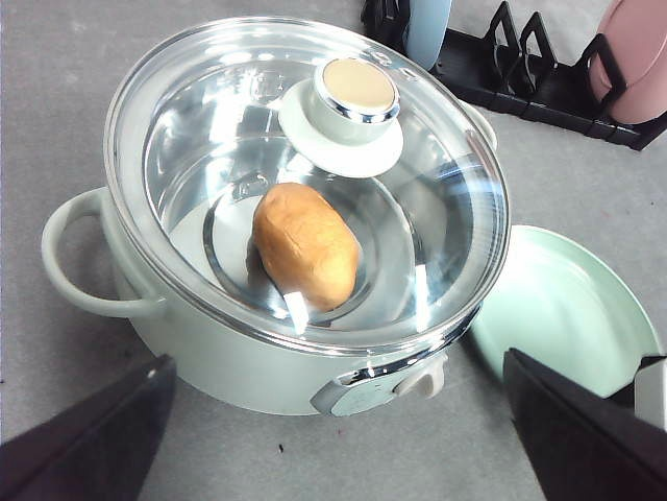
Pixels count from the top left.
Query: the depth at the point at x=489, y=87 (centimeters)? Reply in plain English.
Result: 59.6 centimetres or so.
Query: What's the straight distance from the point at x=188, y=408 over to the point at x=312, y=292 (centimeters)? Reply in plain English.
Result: I get 12.0 centimetres.
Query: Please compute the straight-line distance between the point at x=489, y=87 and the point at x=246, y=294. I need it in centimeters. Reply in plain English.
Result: I get 43.1 centimetres.
